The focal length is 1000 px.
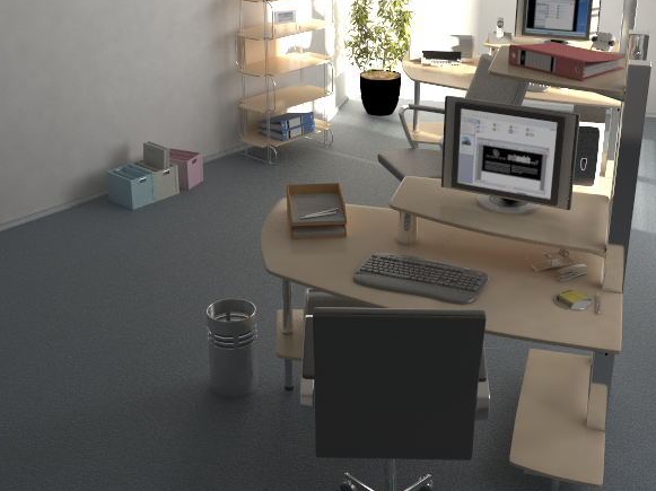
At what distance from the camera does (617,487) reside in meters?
3.76

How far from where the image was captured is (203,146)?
22.8 ft

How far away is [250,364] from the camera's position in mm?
4282

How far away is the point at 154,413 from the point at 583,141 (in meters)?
3.18

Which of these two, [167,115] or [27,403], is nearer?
[27,403]

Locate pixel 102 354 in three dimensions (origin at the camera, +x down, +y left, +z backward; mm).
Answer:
(503, 1039, -4631)

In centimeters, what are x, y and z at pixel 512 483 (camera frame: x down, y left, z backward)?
(89, -69, -378)

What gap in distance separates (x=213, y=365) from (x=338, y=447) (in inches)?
50.5

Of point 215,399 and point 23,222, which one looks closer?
point 215,399

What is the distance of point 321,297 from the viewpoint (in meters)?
4.21

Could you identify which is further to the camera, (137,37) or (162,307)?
(137,37)

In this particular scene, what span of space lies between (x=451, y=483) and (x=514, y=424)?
1.58 ft

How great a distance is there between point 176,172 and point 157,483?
2.94 meters

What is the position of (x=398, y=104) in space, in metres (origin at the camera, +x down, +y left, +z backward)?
(-1.17, -0.58, -8.23)

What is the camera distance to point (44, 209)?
6.13 meters

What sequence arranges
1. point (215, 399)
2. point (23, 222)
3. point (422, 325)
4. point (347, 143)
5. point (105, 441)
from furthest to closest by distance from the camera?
point (347, 143)
point (23, 222)
point (215, 399)
point (105, 441)
point (422, 325)

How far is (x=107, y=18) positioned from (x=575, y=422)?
12.4 feet

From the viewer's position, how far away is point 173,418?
4172mm

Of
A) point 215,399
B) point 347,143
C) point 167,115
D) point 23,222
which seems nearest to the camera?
point 215,399

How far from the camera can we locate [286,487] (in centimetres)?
377

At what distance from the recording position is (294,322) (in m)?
4.33

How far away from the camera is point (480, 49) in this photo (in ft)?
26.5

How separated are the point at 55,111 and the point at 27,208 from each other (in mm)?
609
